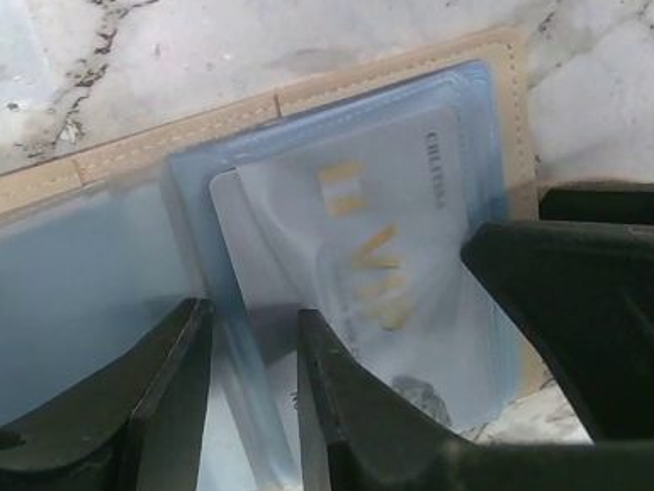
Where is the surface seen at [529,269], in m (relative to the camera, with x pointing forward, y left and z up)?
(0.144, -0.043, -0.005)

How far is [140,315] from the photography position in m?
0.143

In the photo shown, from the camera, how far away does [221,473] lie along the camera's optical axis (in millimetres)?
169

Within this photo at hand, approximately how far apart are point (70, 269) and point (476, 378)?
0.105 m

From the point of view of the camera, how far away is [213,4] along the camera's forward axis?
0.422 ft

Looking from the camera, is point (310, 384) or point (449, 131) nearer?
point (310, 384)

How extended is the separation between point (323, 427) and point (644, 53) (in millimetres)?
135

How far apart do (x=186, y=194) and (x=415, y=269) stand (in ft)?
0.184

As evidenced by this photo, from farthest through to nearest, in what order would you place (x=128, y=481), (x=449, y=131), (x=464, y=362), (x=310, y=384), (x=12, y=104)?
(x=464, y=362) → (x=449, y=131) → (x=12, y=104) → (x=310, y=384) → (x=128, y=481)

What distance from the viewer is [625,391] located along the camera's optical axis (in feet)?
0.432

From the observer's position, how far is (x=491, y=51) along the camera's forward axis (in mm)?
154

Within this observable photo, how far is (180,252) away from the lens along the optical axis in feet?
0.465

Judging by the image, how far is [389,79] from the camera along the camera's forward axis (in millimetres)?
147

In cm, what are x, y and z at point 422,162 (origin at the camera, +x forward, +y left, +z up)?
(15.0, -2.1, 1.8)

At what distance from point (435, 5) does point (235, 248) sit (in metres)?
0.068

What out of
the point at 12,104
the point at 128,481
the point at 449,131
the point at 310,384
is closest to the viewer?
the point at 128,481

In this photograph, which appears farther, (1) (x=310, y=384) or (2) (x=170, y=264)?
(2) (x=170, y=264)

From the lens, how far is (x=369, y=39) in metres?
0.142

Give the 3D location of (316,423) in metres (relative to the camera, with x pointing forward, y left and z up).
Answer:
(0.086, 0.001, -0.023)

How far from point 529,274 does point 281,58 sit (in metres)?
0.069

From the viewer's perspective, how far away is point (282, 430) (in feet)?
0.543

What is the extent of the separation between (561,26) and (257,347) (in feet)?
0.335

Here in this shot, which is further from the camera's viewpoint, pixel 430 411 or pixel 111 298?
pixel 430 411
